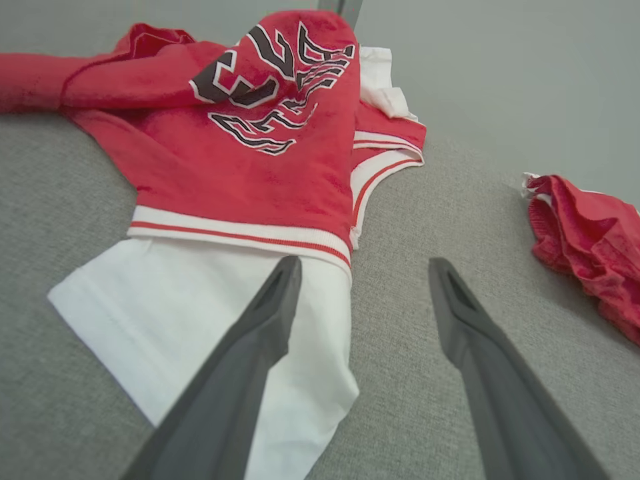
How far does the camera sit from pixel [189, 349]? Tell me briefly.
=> The camera sees pixel [189, 349] at a depth of 15.0 cm.
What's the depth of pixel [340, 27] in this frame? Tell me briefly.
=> The camera depth at pixel [340, 27] is 30.7 cm.
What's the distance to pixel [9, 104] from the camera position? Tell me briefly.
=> Pixel [9, 104] appears at a camera distance of 20.2 cm.
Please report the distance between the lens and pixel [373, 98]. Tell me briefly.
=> Pixel [373, 98] appears at a camera distance of 32.9 cm.
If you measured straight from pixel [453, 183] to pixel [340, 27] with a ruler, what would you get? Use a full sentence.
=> The vector from pixel [453, 183] to pixel [340, 27] has a length of 18.3 cm.
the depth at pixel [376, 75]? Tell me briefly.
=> From the lens, pixel [376, 75] is about 36.5 cm away.
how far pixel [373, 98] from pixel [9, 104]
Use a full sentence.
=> The segment joining pixel [373, 98] and pixel [9, 104] has a length of 27.8 cm.
